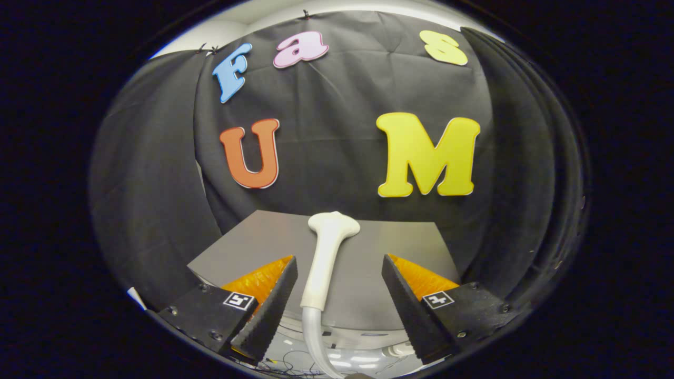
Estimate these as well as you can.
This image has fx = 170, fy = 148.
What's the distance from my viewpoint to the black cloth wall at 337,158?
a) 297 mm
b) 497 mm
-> b
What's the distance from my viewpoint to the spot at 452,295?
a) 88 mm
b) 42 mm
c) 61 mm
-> c
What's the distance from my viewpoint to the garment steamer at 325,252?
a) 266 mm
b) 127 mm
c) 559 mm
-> a
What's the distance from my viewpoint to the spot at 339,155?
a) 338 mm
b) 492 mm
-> b
